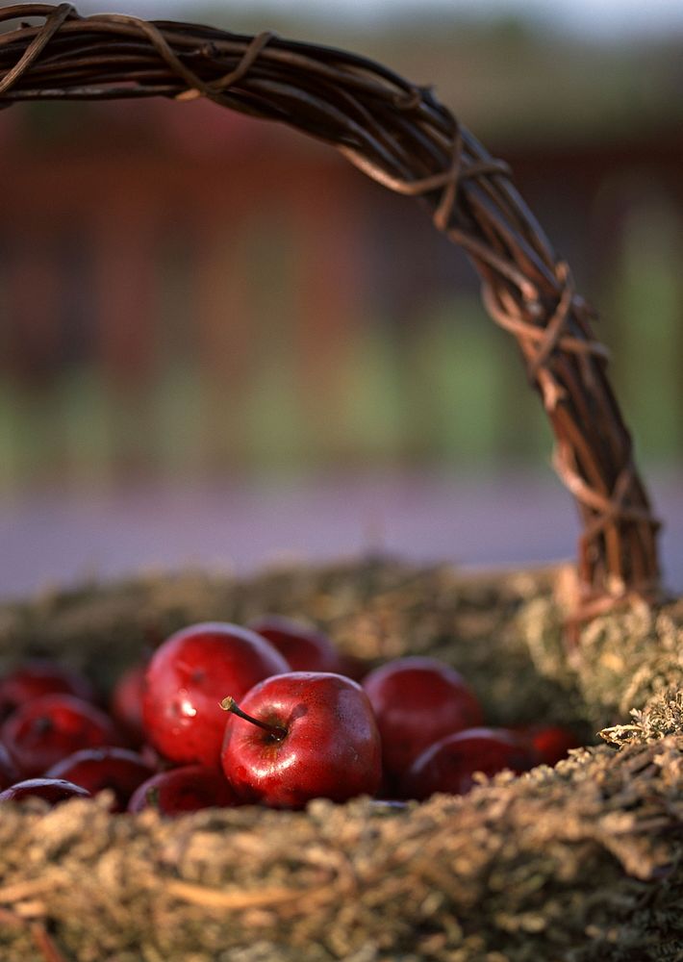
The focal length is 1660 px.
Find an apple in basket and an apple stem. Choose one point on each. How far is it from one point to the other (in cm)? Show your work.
Apple in basket: pixel (301, 741), depth ≈ 47.6 cm
Apple stem: pixel (248, 718), depth ≈ 47.5 cm
Gap across the image ≈ 1.7 cm
Depth gap = 47.6 - 47.5 = 0.1 cm
Straight-line distance = √(gap across the image² + depth gap²) = √(1.7² + 0.1²) = 1.7 cm
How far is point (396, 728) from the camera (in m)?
0.573
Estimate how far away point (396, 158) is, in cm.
53.4
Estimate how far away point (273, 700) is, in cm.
49.0
